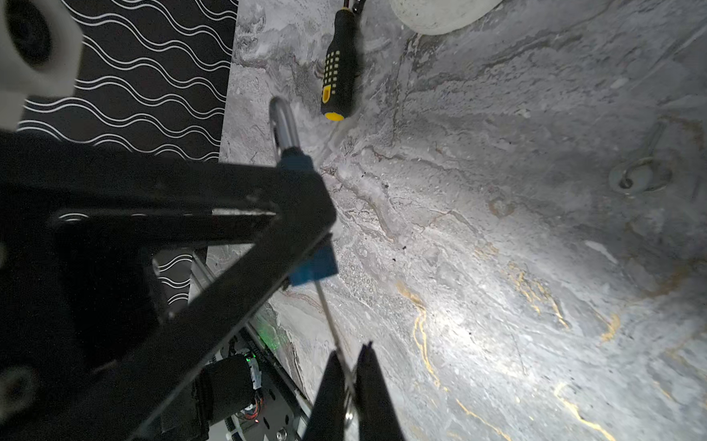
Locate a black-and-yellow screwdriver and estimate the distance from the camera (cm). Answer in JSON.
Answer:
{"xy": [338, 77], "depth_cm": 23.4}

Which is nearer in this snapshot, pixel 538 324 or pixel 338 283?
pixel 538 324

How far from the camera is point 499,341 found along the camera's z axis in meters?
0.170

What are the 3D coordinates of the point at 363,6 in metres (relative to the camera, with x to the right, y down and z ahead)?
(0.009, -0.187, 0.243)

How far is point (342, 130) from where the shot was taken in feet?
0.866

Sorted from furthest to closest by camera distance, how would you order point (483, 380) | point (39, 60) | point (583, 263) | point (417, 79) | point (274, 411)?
1. point (274, 411)
2. point (417, 79)
3. point (483, 380)
4. point (583, 263)
5. point (39, 60)

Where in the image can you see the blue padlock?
(313, 264)

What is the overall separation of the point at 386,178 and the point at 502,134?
0.092 m

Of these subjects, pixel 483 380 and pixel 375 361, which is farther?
pixel 483 380

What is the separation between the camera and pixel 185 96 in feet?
1.551

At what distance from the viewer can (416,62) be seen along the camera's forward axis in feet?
0.679

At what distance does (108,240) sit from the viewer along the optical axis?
0.083 m

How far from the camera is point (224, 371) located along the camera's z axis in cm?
33.3

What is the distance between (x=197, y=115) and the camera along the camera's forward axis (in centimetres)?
49.4

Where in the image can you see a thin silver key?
(330, 323)

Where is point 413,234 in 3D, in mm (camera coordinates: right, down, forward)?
(46, 10, 211)

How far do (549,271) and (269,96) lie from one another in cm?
35.7

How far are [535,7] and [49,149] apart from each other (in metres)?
0.220

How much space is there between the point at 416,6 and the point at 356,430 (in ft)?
1.112

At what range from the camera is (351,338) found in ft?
0.843
